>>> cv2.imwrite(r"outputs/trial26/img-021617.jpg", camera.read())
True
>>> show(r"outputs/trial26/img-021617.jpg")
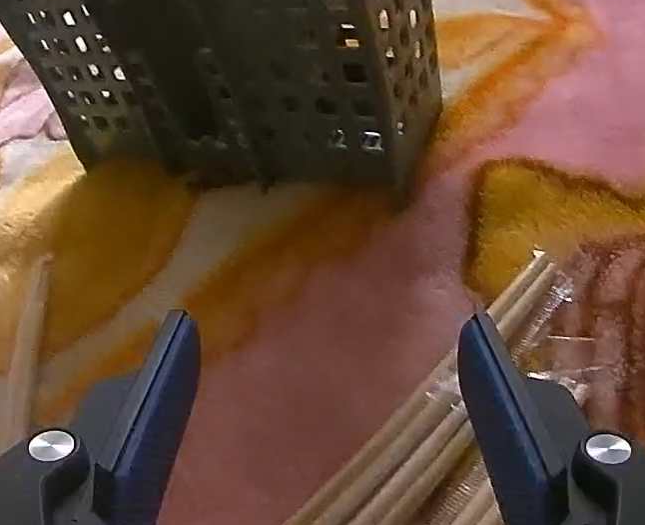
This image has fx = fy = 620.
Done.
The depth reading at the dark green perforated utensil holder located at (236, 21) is 18.8 centimetres.
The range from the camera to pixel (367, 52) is 17.9 centimetres.
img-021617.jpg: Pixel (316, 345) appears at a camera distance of 19.4 centimetres.
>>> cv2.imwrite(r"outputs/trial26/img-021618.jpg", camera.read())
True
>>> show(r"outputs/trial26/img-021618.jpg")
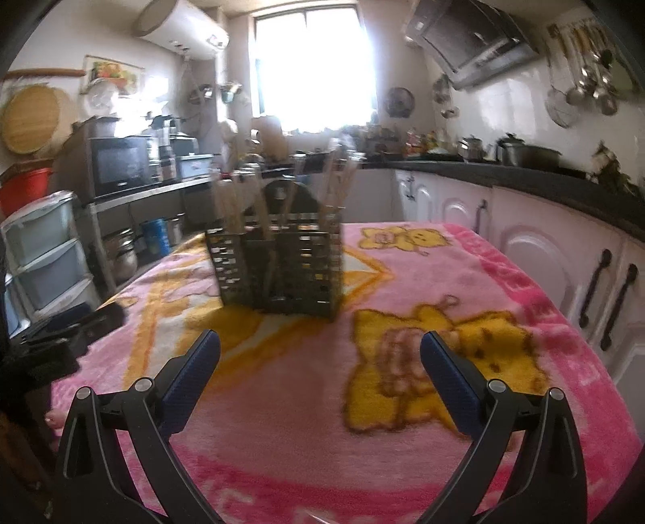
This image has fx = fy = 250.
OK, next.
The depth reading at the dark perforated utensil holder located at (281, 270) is 28.9 centimetres.
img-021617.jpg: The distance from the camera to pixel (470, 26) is 28.5 centimetres.
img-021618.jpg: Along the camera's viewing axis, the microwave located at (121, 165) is 75.4 centimetres out.
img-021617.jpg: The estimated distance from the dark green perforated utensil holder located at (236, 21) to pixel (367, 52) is 4.6 centimetres.
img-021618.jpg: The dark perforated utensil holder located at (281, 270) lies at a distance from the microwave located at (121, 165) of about 104.4 centimetres.
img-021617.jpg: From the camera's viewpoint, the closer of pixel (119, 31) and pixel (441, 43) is pixel (119, 31).
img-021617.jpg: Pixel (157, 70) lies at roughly 22.5 centimetres from the camera.
